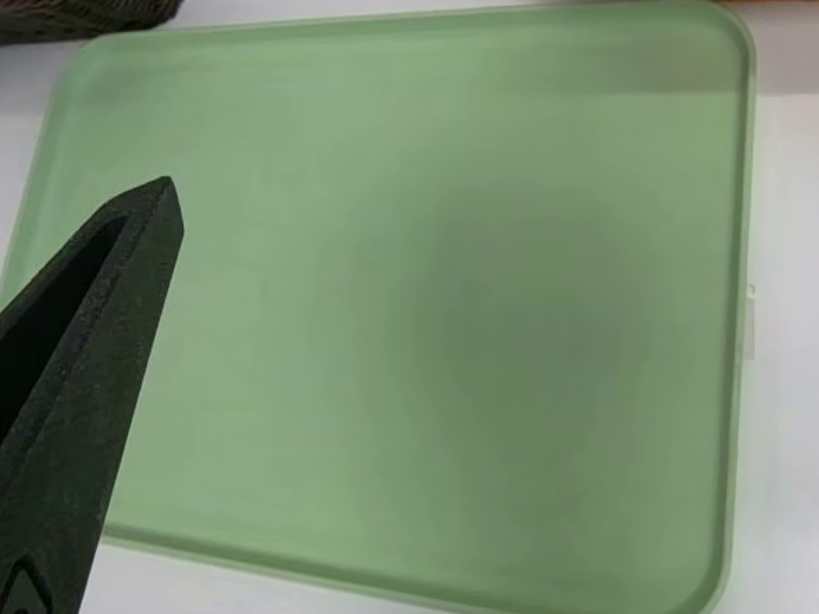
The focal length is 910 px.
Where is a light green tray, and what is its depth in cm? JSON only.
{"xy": [433, 435], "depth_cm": 38.9}
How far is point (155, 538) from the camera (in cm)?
41.9
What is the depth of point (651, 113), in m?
0.40
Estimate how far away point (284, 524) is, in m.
0.40
